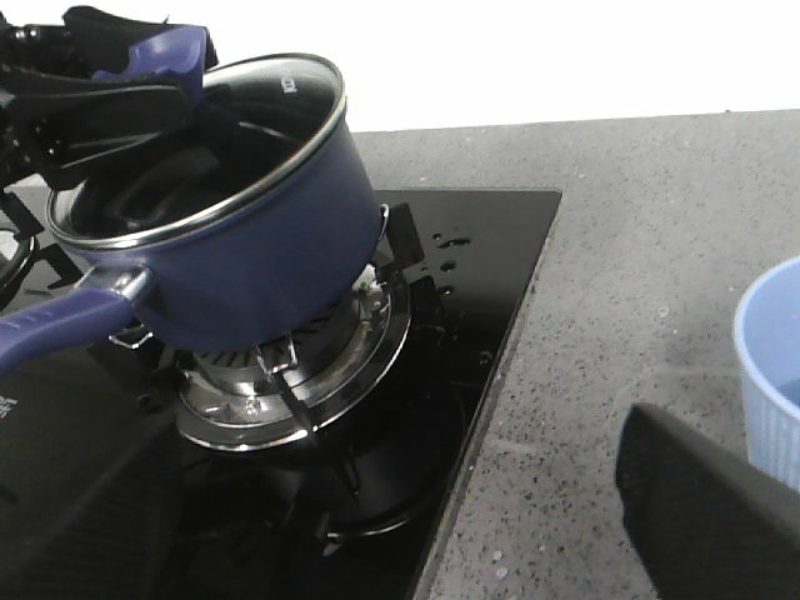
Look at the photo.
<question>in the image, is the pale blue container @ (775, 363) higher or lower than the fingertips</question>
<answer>The pale blue container @ (775, 363) is higher in the image.</answer>
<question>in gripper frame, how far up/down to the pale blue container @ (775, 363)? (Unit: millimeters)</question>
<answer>The up/down offset of the pale blue container @ (775, 363) from the tool axis, in the end effector's frame, is 40 mm down.</answer>
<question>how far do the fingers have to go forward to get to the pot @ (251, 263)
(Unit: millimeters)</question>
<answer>The pot @ (251, 263) lies ahead of the gripper tips, along the gripper axis, by 163 mm.</answer>
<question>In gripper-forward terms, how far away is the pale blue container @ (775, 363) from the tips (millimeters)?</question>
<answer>The forward offset of the pale blue container @ (775, 363) from the gripper's fingertips along the tool axis is 111 mm.</answer>
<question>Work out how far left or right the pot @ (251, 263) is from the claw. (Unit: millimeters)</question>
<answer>Taken left-right from the claw, the pot @ (251, 263) is located 67 mm to the left.</answer>
